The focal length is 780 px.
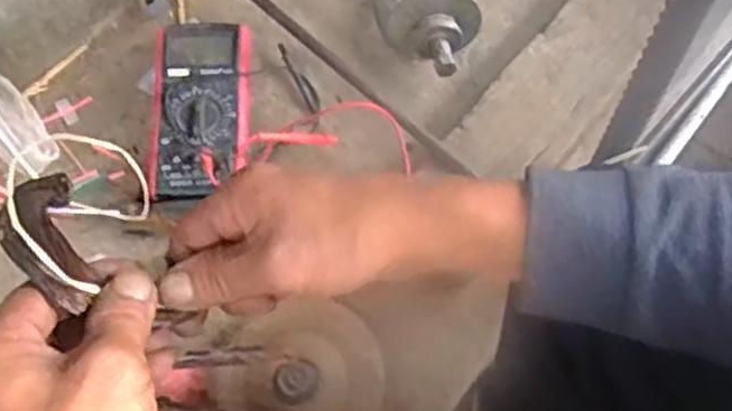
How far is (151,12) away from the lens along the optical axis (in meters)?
0.86

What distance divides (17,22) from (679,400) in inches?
27.05

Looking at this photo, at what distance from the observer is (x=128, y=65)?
85.4 cm

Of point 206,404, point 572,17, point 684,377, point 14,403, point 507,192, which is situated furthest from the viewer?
point 572,17

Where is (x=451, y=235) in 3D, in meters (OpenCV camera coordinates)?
(0.040, 0.013, 0.355)

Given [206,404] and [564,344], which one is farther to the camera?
[206,404]

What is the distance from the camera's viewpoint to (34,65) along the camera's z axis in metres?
0.83

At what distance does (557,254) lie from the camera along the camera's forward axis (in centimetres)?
34.9

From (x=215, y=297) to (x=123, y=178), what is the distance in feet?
1.49

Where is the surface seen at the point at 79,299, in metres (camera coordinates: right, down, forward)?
(-0.128, 0.041, 0.373)

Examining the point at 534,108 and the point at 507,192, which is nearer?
the point at 507,192

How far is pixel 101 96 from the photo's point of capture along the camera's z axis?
33.14 inches

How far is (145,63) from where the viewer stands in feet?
2.81

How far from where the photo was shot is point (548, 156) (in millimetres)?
714

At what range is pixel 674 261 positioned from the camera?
33.4 cm

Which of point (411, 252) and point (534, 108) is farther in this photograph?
point (534, 108)

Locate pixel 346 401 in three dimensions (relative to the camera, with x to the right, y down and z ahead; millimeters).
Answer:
(-14, 168, 693)

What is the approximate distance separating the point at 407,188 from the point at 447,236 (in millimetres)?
29

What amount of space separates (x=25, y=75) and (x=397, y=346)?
47.2 cm

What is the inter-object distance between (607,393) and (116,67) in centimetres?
63.6

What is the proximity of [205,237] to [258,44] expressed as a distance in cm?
50.3

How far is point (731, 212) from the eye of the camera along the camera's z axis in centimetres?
33.2

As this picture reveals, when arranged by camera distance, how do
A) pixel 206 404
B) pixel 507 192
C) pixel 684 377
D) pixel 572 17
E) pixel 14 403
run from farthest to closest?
pixel 572 17 → pixel 206 404 → pixel 684 377 → pixel 507 192 → pixel 14 403
